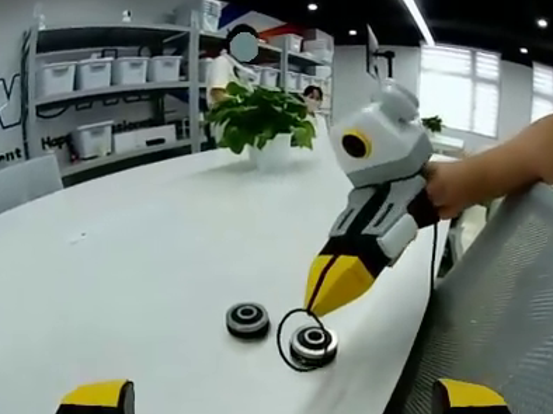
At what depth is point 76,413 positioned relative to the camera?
64 millimetres

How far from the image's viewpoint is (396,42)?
488.2 centimetres

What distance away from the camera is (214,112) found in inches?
36.82

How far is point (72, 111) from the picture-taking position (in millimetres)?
2070

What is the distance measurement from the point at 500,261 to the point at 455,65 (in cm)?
584.5

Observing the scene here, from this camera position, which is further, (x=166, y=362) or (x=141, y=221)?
(x=141, y=221)

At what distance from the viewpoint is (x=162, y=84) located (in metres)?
2.199

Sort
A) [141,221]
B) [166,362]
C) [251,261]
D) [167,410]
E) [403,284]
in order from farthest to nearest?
[141,221]
[251,261]
[403,284]
[166,362]
[167,410]

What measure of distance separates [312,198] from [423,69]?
556.1 centimetres

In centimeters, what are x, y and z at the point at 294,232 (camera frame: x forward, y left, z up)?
(50.6, -3.0, -4.3)

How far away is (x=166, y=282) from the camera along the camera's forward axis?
36.1 cm

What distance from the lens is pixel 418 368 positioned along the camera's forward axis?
0.753 feet

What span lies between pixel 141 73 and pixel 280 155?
1.778 metres

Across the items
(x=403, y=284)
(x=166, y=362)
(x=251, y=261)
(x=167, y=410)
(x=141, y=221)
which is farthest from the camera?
(x=141, y=221)

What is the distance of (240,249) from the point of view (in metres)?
0.449

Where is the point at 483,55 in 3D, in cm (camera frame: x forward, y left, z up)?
(397.0, -366.0, 297.9)

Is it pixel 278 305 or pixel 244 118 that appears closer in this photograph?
pixel 278 305

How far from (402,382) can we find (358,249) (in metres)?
0.146

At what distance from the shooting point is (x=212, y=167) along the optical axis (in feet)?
3.518

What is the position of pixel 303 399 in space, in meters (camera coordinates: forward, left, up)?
(0.198, -0.020, -0.150)

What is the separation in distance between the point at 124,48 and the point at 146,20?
0.472m

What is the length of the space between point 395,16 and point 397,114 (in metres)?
5.417

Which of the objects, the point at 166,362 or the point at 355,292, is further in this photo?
the point at 166,362
